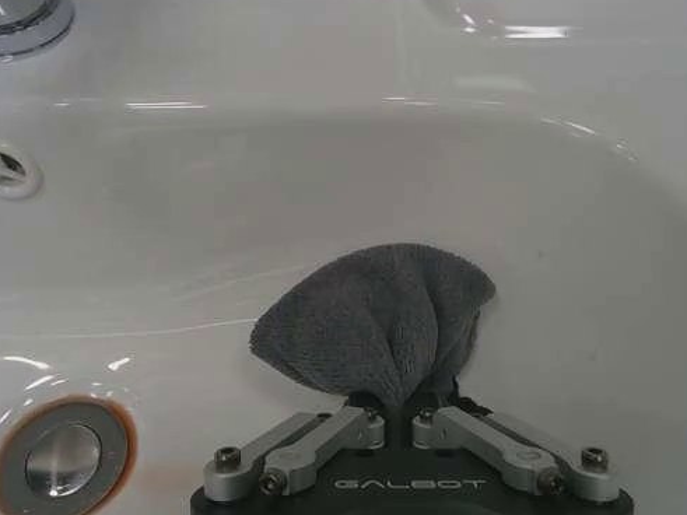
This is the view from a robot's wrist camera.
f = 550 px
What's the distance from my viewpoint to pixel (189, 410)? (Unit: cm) 27.0
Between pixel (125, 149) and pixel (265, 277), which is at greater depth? pixel (265, 277)
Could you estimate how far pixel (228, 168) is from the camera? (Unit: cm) 23.1
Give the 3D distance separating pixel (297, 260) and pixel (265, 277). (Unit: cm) 1.9
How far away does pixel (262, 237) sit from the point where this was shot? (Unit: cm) 25.1
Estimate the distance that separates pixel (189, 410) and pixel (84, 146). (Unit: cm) 13.2
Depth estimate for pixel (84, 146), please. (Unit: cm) 22.6
